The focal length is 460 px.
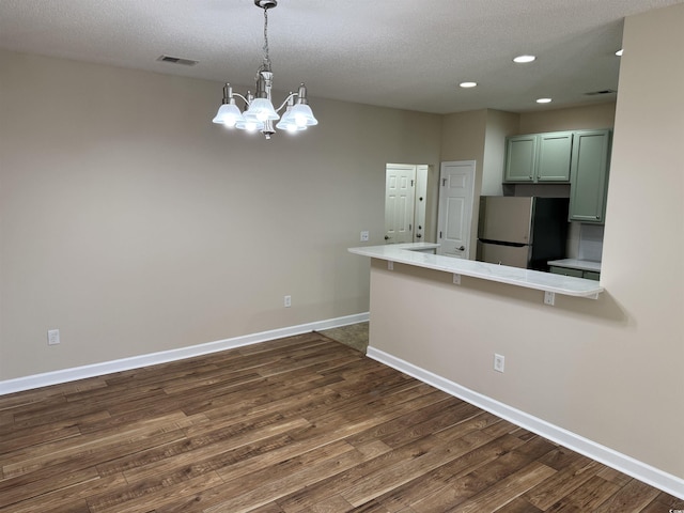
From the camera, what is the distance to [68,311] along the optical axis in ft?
12.6

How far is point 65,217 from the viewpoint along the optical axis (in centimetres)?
376

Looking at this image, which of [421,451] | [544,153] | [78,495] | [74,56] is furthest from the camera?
[544,153]

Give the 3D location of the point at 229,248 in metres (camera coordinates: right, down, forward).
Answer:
(-1.13, -0.08, 4.63)

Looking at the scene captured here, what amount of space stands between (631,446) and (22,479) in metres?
3.51

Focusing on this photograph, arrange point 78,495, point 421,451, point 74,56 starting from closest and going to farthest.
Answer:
point 78,495
point 421,451
point 74,56

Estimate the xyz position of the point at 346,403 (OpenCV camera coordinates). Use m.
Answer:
(0.04, 1.14, 3.59)

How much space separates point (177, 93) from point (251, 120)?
7.02 ft

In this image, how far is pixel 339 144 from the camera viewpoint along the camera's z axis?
17.3 ft

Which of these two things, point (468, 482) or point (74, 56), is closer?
point (468, 482)

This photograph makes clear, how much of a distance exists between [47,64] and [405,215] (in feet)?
14.6

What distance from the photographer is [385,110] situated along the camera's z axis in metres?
5.57

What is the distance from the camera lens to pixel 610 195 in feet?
9.05

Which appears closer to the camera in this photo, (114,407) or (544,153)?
(114,407)

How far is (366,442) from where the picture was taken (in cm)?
303

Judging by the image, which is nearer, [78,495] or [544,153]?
[78,495]

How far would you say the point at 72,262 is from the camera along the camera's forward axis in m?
3.82

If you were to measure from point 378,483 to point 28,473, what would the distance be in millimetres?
2004

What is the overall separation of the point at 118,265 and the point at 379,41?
9.28 ft

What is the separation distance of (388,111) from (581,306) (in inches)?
138

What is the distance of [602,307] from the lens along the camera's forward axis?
111 inches

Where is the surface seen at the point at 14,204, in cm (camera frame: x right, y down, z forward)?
(-250, -40, 354)

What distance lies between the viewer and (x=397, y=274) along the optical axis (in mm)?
4250
